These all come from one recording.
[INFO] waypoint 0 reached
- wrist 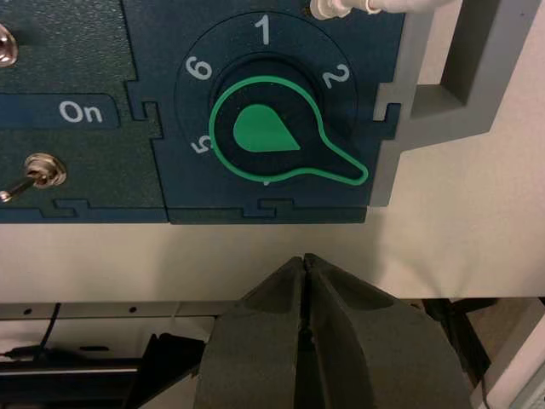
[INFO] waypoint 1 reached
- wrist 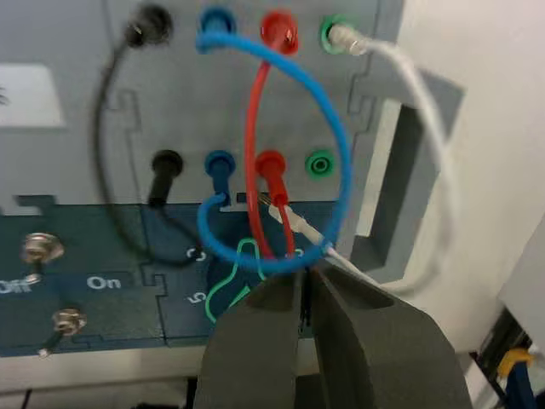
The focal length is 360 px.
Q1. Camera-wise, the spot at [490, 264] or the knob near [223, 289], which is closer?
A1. The nearer one is the knob near [223, 289].

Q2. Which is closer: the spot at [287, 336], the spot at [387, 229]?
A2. It's the spot at [287, 336].

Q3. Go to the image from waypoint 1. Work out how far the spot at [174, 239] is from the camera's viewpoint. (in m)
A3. About 0.186 metres from the camera.

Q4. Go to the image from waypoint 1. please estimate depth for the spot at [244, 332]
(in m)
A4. Looks like 0.077 metres.

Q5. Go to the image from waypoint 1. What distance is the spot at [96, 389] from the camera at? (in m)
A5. I'd estimate 0.405 metres.

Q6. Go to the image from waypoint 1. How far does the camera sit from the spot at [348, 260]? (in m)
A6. Roughly 0.203 metres from the viewpoint.

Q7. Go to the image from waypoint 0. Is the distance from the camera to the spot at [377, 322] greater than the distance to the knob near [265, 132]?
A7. no

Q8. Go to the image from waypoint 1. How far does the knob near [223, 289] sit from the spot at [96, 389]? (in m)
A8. roughly 0.308 metres

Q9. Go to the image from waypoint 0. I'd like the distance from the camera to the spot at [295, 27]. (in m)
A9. The camera is 0.129 metres from the spot at [295, 27].

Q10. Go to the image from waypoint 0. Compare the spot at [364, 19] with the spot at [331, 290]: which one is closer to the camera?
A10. The spot at [331, 290] is the nearer one.

